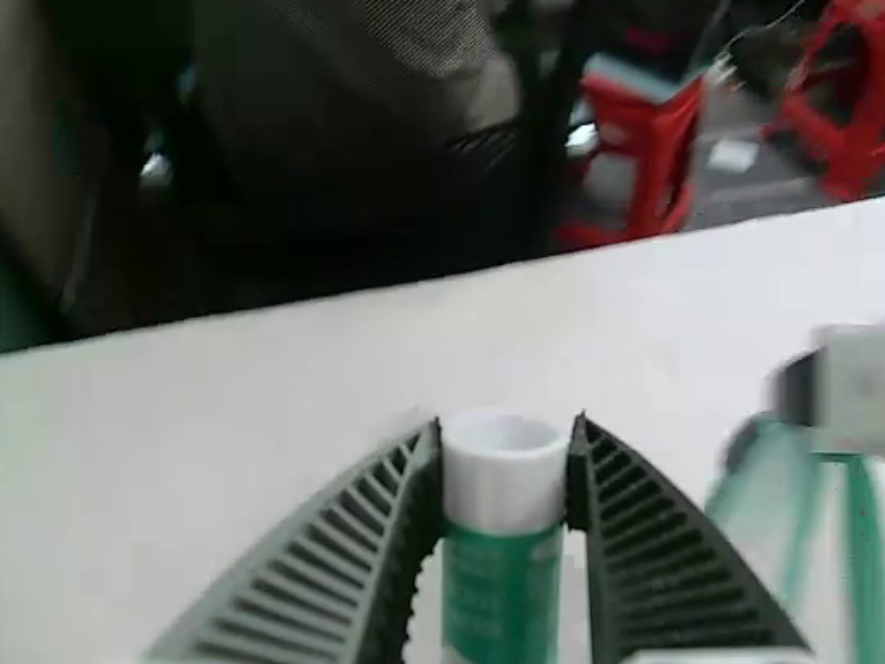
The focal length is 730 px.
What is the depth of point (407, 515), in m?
0.11
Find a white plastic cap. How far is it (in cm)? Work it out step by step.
Pixel: (505, 490)
Opposite edges: (443, 472), (565, 472)
Span in pixels = 565 - 443 = 122 px
Real span: about 2.0 cm
Distance = focal length * real span / span in pixels = 730 * 2.0 / 122 = 12.0 cm
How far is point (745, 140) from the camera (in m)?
2.02
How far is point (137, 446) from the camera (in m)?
0.49
